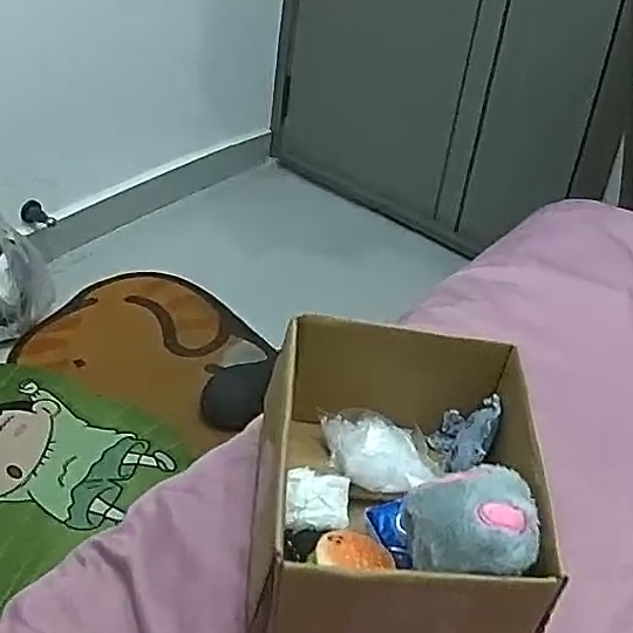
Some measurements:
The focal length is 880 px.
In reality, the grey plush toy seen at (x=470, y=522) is 2.9 inches wide.
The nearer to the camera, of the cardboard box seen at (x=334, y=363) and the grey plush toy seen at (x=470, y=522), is the grey plush toy.
